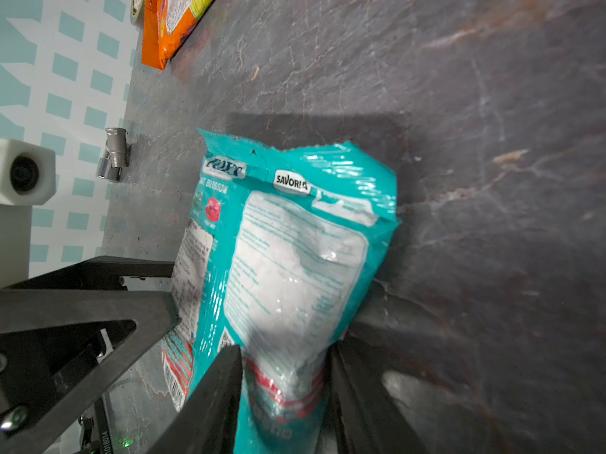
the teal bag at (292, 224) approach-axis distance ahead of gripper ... 2.2 cm
